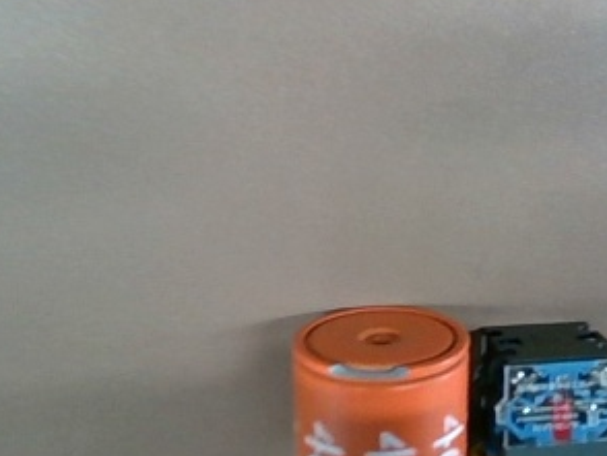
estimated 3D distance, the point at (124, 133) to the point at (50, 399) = 7.5 centimeters.
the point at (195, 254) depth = 22.0 centimeters.
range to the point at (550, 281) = 22.5 centimeters.
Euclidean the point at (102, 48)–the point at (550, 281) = 13.5 centimeters.
